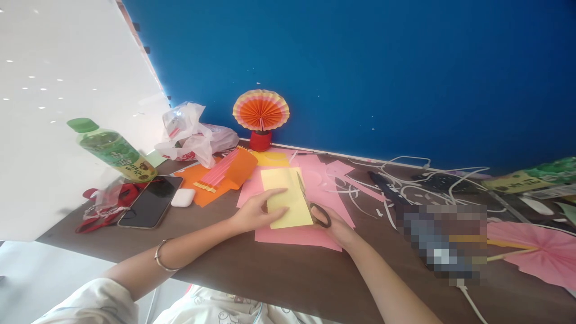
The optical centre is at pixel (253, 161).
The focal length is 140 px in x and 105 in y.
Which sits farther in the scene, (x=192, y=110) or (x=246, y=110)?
(x=246, y=110)

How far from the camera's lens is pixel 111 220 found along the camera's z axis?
297 millimetres

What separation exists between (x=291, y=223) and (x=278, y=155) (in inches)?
11.42

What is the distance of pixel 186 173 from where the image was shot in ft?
1.33

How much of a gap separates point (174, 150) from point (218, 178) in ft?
0.47

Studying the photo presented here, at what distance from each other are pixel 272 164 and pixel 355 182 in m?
0.25

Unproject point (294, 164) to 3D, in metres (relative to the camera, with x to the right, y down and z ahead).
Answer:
(0.131, 0.014, 0.456)

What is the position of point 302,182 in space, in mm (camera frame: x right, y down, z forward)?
(102, 58, 299)

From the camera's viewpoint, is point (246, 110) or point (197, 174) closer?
point (246, 110)

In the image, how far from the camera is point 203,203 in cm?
34.1

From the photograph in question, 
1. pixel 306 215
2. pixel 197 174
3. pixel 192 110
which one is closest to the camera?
pixel 306 215

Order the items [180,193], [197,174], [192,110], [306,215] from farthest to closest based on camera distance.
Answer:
1. [197,174]
2. [180,193]
3. [192,110]
4. [306,215]

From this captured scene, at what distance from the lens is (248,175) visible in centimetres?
39.0

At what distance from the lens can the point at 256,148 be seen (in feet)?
1.58

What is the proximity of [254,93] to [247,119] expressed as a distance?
86mm

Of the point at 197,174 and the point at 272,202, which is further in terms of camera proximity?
the point at 197,174

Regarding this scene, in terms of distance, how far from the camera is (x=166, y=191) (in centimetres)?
45.8

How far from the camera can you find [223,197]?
357 millimetres

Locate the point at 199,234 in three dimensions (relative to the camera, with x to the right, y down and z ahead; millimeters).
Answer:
(-90, 162, 241)

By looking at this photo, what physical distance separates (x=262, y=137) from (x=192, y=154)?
22.6 centimetres

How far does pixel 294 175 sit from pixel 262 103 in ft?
0.77

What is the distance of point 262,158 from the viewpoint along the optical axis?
46.7cm

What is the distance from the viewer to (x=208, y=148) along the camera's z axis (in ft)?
1.19
